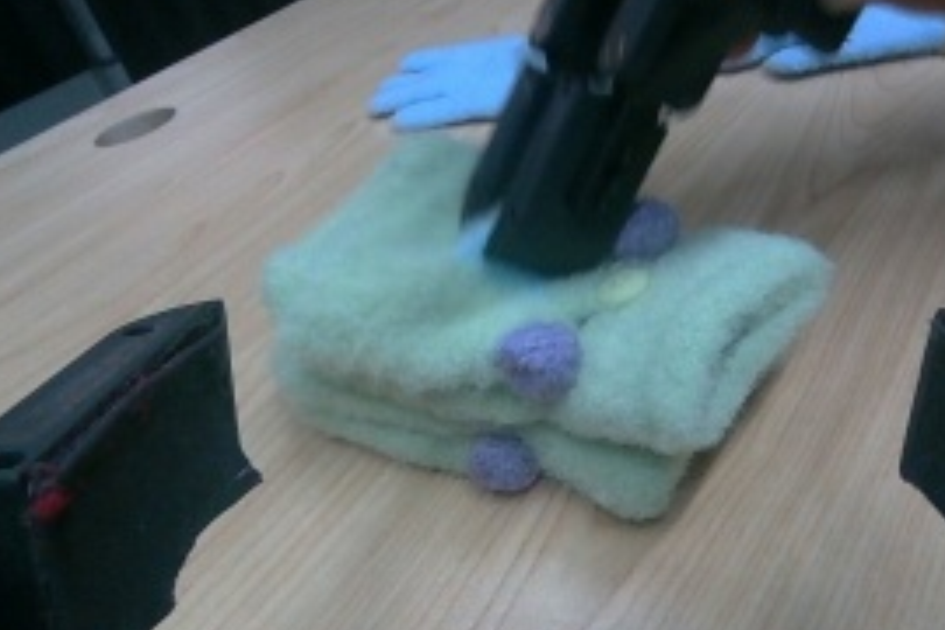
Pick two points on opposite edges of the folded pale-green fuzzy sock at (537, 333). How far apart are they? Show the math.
True span ≈ 10.5 cm
Endpoints: (276, 257), (749, 396)
Apparent span = √((749 − 276)² + (396 − 257)²) = 493 px
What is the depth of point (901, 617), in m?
0.123
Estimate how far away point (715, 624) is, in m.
0.130
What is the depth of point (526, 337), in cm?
14.1
